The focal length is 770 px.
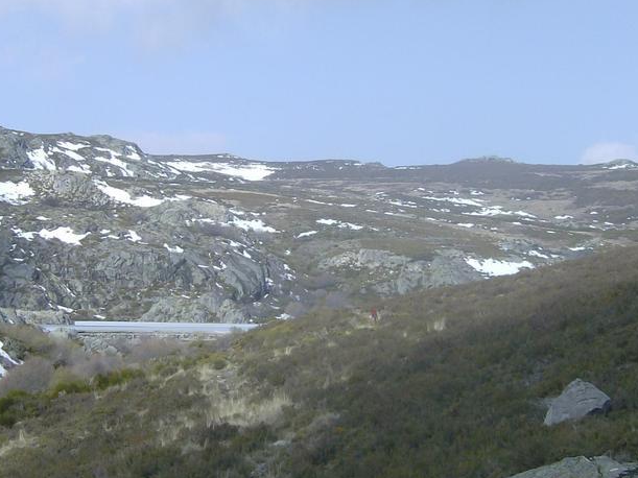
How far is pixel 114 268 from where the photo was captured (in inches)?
2898

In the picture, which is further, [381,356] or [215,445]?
[381,356]

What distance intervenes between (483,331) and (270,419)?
22.5 ft

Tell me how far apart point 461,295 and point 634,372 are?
61.2ft

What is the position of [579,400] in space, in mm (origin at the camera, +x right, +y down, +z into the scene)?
(4085, 2535, 12249)

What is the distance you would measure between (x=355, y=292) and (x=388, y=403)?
197ft

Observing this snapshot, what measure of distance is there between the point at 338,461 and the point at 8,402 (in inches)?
702

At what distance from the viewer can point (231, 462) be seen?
548 inches

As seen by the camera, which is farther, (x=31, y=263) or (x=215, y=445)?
(x=31, y=263)

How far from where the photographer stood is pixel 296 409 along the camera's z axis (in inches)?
688

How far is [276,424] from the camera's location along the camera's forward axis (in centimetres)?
1657

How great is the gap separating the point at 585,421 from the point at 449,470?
2.22 meters

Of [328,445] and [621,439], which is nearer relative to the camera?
[621,439]

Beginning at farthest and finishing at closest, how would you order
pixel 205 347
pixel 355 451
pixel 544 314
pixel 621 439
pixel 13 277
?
pixel 13 277, pixel 205 347, pixel 544 314, pixel 355 451, pixel 621 439

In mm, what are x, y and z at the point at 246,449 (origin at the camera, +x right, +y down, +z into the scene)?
(-1386, 4022, 14766)

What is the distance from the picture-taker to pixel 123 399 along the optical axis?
2360cm

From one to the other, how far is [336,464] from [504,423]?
2810 mm

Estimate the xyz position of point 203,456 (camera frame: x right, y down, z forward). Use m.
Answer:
(-2.17, 4.07, 14.42)

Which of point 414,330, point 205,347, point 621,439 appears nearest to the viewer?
point 621,439

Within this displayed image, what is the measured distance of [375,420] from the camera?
14918 millimetres

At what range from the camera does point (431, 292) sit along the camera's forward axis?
36.1 m

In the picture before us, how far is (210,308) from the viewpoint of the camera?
2589 inches

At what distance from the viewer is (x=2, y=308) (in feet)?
192
